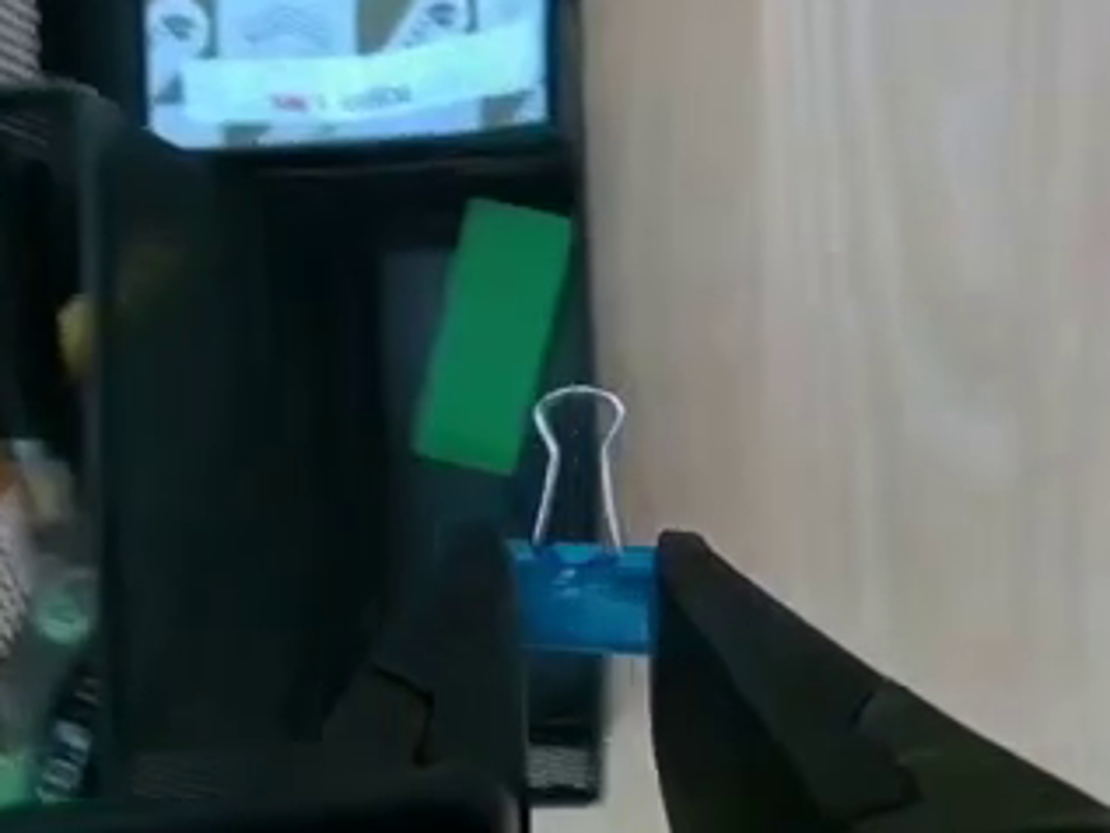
Operator: Using the small blue binder clip as the baseline, is the small green eraser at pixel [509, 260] farther from the camera or closer to it?
Robot: farther
Operator: In the image, does the small blue binder clip appear up or down from the small green eraser?
Robot: down
Operator: Hey, can you tell me if the small green eraser is wider than 40 mm?
Robot: no
